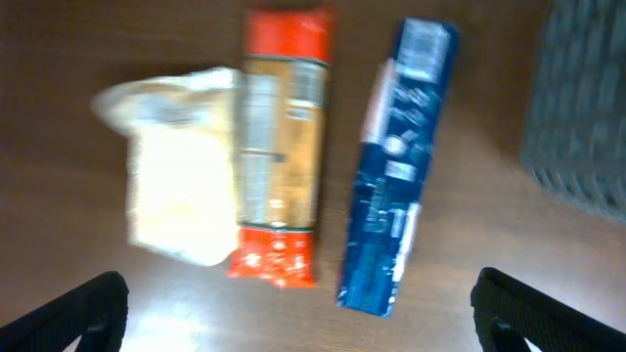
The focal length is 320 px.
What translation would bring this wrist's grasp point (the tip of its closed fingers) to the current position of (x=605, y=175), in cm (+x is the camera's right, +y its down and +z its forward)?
(17.5, -3.4, 9.2)

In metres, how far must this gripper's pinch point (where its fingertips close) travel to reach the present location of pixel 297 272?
0.270

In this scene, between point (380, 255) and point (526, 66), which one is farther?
point (526, 66)

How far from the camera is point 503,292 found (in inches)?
3.19

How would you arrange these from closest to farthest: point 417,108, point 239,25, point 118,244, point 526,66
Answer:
point 417,108 < point 526,66 < point 239,25 < point 118,244

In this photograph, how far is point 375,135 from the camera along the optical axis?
0.957ft

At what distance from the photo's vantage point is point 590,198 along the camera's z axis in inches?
8.21

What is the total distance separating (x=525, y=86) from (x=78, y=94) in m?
0.537

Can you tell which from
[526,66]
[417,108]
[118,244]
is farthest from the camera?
[118,244]

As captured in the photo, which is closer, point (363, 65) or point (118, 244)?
point (363, 65)

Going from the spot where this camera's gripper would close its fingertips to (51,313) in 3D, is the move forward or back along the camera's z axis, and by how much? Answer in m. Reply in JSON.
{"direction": "back", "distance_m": 0.030}

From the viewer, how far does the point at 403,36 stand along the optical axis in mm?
280

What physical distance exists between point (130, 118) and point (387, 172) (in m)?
0.271

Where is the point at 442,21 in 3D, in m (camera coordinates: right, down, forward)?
(0.140, -0.169, 0.343)

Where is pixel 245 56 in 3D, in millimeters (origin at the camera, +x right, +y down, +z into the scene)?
(-81, -143, 376)

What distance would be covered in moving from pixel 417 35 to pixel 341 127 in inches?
4.91

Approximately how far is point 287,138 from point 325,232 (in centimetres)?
11.8

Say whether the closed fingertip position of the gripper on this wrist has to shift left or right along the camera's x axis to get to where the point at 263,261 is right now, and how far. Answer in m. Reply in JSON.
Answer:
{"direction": "left", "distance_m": 0.056}

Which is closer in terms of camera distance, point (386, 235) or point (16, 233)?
point (386, 235)

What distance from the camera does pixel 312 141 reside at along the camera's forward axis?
345 millimetres

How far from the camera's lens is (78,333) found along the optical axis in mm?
68

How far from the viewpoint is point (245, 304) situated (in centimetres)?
39.1

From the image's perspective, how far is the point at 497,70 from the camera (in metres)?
0.337

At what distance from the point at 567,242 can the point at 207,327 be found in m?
0.427

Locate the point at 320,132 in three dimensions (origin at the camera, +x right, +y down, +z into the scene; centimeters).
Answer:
(0.7, -5.1, 36.7)

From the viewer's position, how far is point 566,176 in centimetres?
23.2

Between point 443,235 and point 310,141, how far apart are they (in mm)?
181
